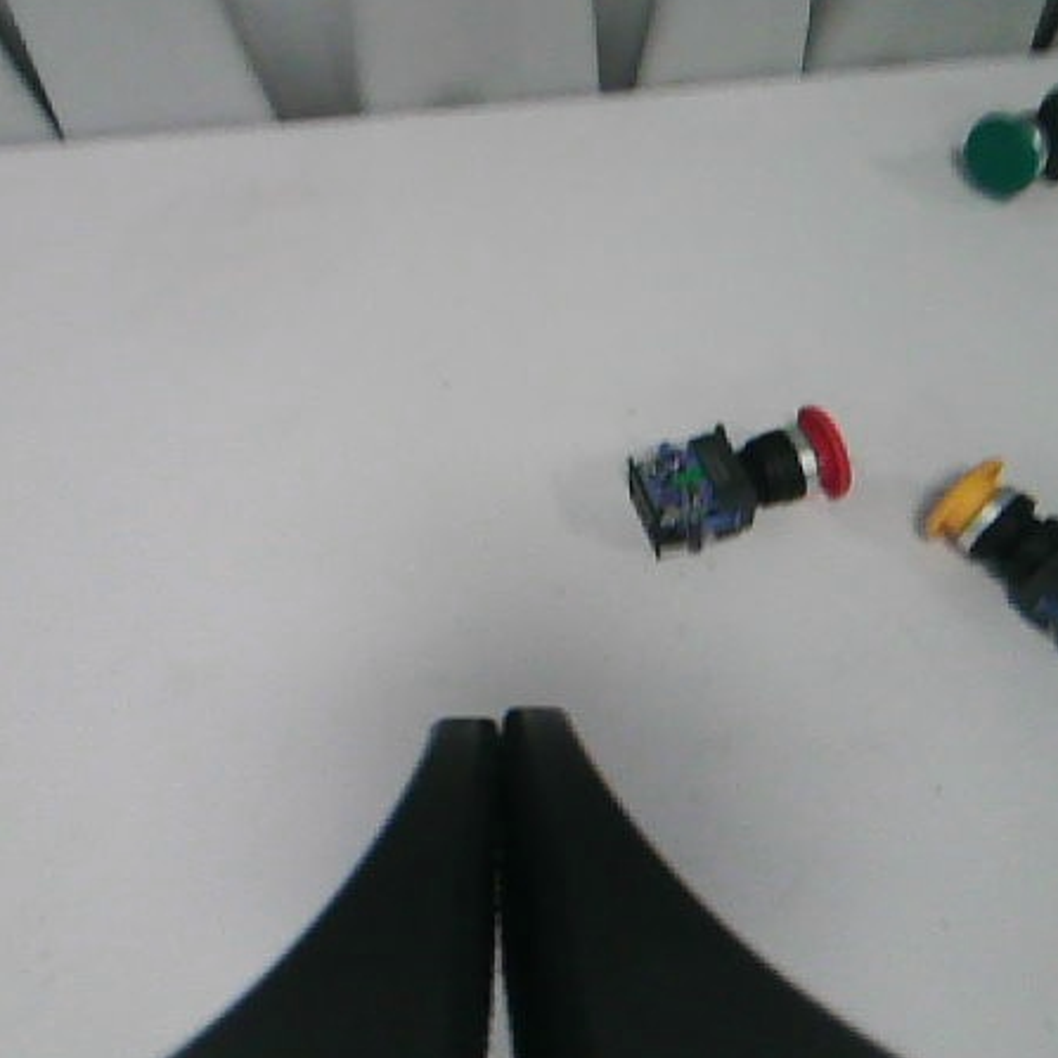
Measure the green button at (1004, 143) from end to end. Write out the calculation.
Actual size ≈ 3.5 cm
Edge pixels: (1004, 114), (1004, 195)
Size in pixels = 195 - 114 = 81 px
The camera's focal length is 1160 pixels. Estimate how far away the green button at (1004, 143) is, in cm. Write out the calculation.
Depth = focal length · actual size / size in pixels = 1160 · 3.5 / 81 = 50.1 cm
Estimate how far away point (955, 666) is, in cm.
40.1
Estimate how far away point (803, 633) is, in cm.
41.1
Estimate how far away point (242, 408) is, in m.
0.49
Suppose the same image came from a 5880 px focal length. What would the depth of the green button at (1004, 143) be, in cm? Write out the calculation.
Depth = focal length · actual size / size in pixels = 5880 · 3.5 / 81 = 254.1 cm
